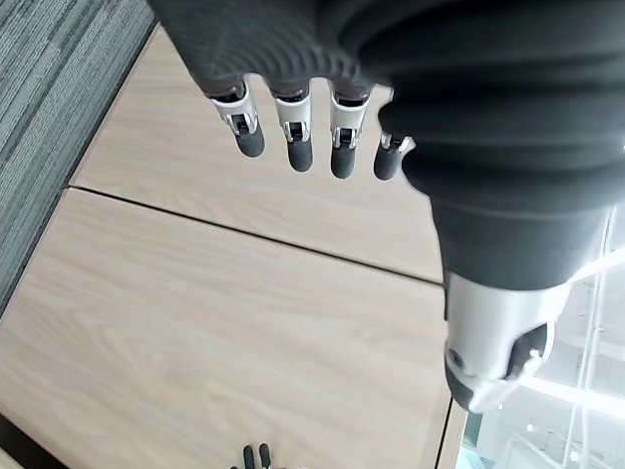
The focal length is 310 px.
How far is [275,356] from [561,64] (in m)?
0.439

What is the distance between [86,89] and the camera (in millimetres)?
706

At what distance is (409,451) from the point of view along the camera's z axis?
350 millimetres

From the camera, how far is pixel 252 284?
473 millimetres

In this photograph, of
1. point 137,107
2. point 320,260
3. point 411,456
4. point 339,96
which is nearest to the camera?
point 339,96

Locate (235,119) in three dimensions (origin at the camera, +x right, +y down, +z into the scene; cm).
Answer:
(-3.7, -5.5, 15.5)

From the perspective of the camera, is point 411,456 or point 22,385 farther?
point 22,385

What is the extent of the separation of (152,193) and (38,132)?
0.983 ft

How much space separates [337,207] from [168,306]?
310 millimetres

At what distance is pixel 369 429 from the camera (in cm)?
36.8

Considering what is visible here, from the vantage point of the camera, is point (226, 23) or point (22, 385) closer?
point (226, 23)

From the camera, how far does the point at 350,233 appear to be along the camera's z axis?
0.456 metres

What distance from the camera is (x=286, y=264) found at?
18.44 inches

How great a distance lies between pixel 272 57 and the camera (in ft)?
0.249

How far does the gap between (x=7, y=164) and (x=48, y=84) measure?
0.581 ft

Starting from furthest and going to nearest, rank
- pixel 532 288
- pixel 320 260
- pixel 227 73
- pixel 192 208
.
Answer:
pixel 192 208
pixel 320 260
pixel 227 73
pixel 532 288

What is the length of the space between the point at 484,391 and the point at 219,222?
48.9 cm

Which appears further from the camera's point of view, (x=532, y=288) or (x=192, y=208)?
(x=192, y=208)

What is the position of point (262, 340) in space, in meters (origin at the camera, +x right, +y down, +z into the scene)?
(-0.071, 0.152, 0.441)

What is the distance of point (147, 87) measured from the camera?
68.9 centimetres

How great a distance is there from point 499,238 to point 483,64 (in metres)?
0.031

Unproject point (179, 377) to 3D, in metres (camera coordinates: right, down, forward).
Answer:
(-0.195, 0.212, 0.457)

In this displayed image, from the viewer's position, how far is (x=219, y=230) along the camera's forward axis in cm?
52.2
